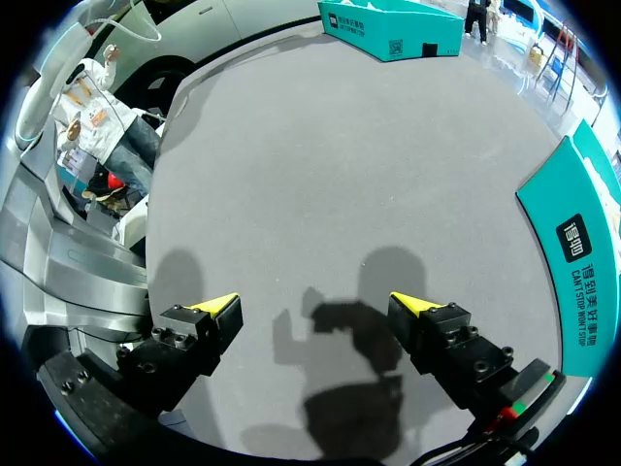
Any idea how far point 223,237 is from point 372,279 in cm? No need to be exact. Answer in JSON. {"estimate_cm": 20}
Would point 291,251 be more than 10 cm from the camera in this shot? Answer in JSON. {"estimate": true}
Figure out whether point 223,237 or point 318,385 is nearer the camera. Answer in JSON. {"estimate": "point 318,385"}
